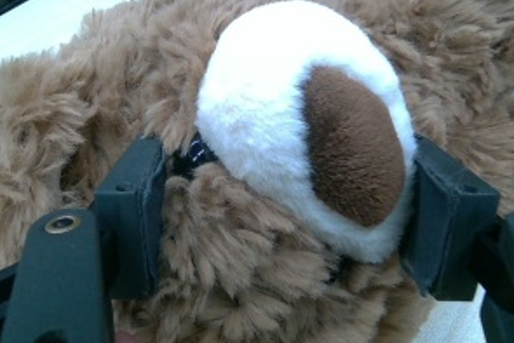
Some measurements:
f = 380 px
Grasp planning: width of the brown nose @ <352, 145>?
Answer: 0.8 inches or so.
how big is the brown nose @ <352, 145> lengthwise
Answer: About 1.4 inches, I think.
